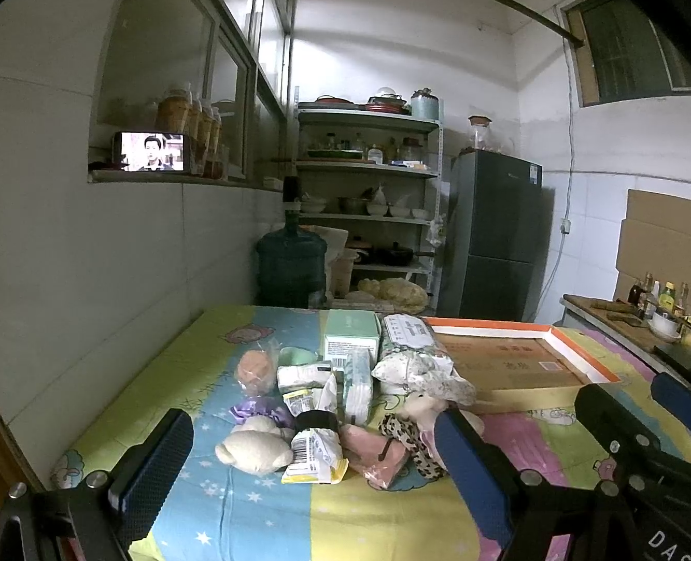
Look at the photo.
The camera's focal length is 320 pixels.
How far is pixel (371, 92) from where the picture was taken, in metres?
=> About 2.227 metres.
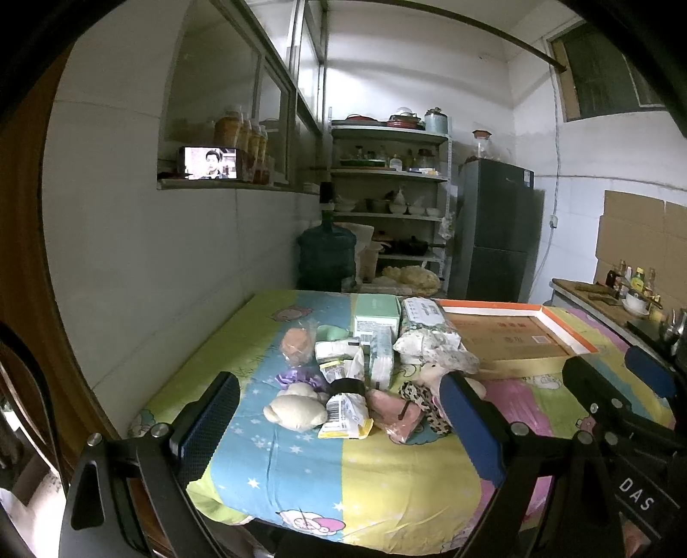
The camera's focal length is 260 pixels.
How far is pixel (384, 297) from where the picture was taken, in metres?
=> About 0.433 metres.
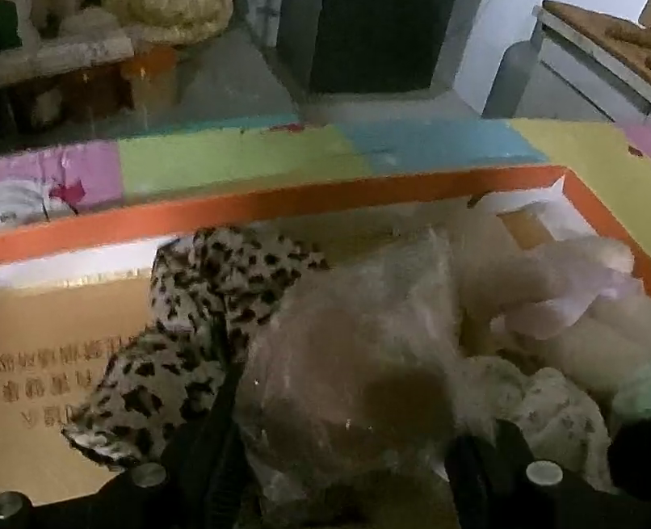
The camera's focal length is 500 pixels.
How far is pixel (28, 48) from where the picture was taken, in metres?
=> About 0.671 metres.
